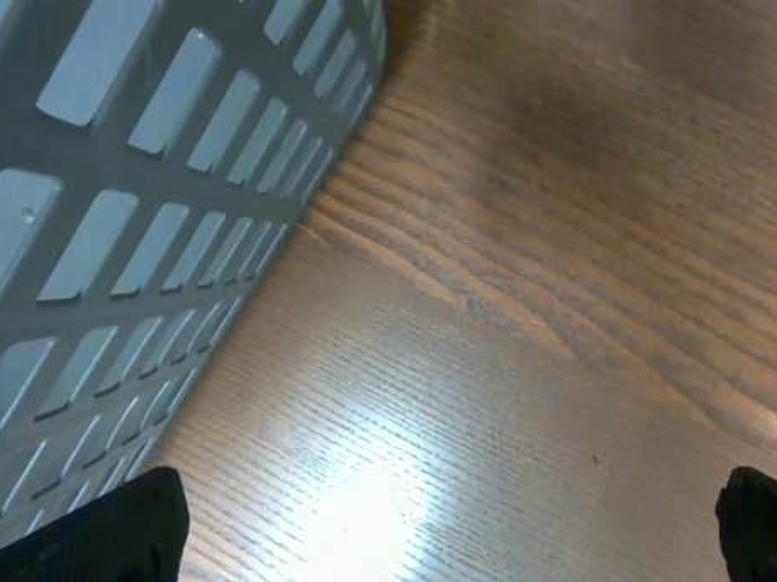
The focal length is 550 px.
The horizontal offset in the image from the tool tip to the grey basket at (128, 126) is 0.059 m left.
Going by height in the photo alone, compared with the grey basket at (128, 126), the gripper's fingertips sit lower.
